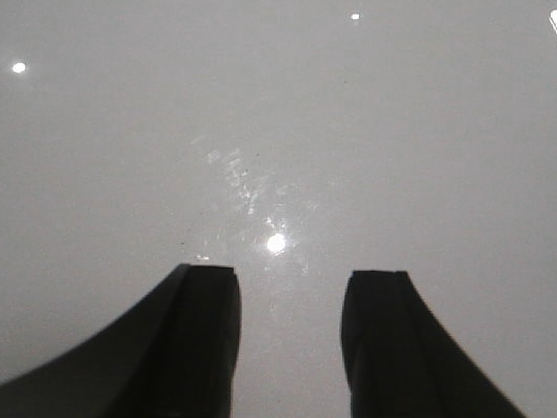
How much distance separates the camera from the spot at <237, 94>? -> 19 inches
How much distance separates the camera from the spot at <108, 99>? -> 20 inches
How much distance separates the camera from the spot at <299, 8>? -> 21 inches
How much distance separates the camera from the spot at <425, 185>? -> 16 inches
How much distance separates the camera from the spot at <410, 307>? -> 4 inches
